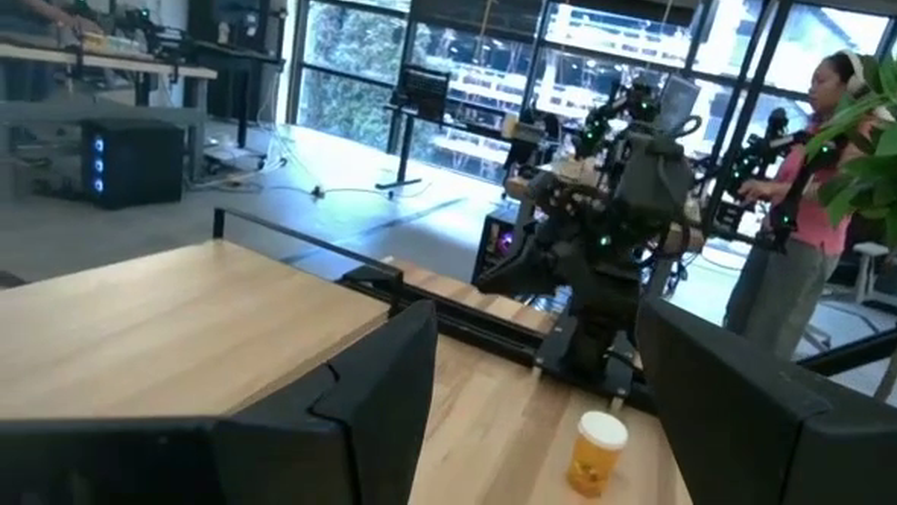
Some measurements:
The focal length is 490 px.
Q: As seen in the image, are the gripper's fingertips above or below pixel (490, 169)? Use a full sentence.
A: The gripper's fingertips appear below pixel (490, 169) in the image.
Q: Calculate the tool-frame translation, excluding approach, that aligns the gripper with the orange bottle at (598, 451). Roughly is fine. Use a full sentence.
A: Aligning the claw with the orange bottle at (598, 451) in the gripper's frame takes 3 in to the right and 11 in down.
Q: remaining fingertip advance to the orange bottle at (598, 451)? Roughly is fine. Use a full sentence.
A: In the gripper's forward direction, the gap from the tips to the orange bottle at (598, 451) measures 10 in.
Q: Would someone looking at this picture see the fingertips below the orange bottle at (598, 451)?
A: No.
